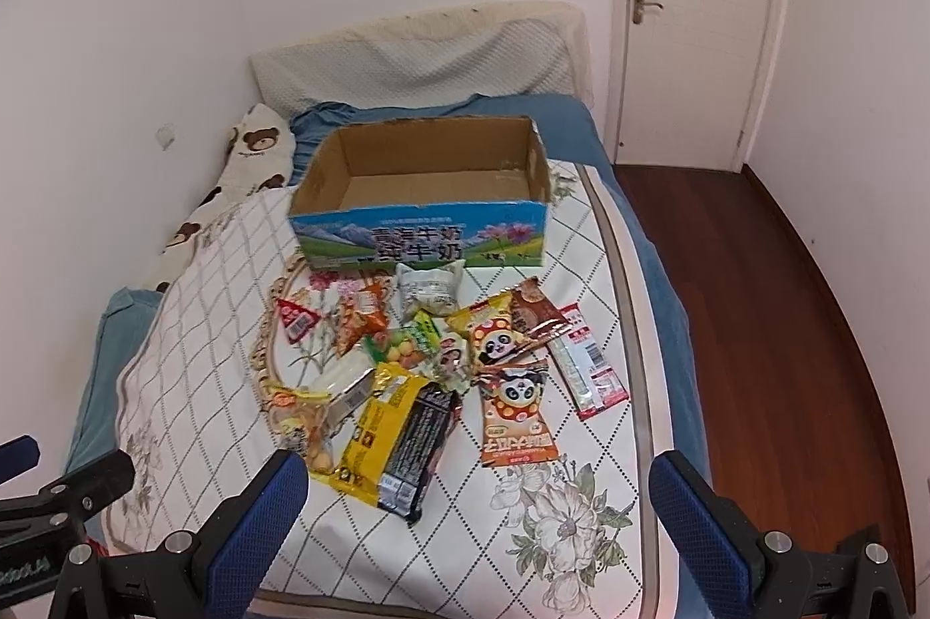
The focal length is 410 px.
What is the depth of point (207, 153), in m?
1.263
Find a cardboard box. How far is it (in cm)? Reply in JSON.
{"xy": [424, 186], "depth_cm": 65.1}
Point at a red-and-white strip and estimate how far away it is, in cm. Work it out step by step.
Position in the image: (587, 368)
Endpoints: (564, 327), (605, 409)
Size in pixels = sqrt((605 - 564)**2 + (409 - 327)**2) = 92 px
True size ~ 11.2 cm
Distance = focal length * true size / size in pixels = 410 * 11.2 / 92 = 49.9 cm
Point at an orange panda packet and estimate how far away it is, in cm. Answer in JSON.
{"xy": [517, 416], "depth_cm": 47.5}
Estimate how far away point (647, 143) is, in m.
1.852
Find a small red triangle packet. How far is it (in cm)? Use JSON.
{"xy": [297, 320], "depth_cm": 52.3}
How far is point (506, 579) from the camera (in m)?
0.424
